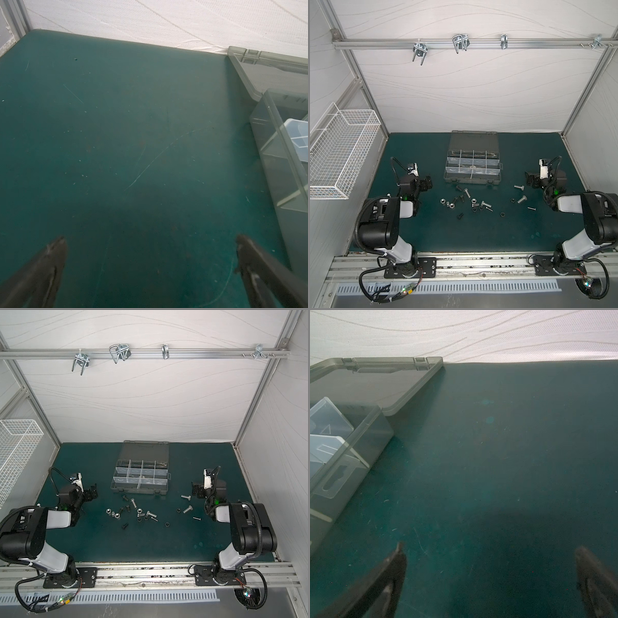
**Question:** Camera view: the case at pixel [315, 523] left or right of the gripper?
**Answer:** left

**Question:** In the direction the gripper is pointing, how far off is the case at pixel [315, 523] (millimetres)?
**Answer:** approx. 59 millimetres

